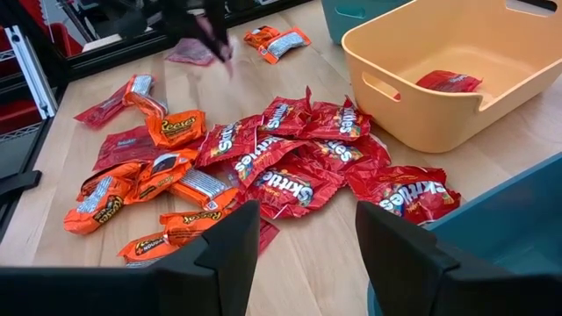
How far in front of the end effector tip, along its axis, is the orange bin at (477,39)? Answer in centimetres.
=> About 27.5cm.
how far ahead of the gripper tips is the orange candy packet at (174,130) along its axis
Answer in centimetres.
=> About 23.2cm.
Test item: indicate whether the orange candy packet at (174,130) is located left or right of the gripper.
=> Left.
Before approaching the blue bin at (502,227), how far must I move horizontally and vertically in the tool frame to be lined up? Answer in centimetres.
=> Right by 12.2cm / down by 4.2cm.
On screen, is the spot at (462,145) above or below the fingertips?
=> Above.
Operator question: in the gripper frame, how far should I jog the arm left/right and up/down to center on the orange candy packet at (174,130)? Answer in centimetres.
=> Left by 13.9cm / down by 3.0cm.
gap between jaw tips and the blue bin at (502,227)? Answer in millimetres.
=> About 138mm.
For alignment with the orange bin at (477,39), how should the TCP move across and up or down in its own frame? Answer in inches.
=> Right by 8.8in / up by 2.8in.
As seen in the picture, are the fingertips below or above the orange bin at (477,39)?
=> Below.
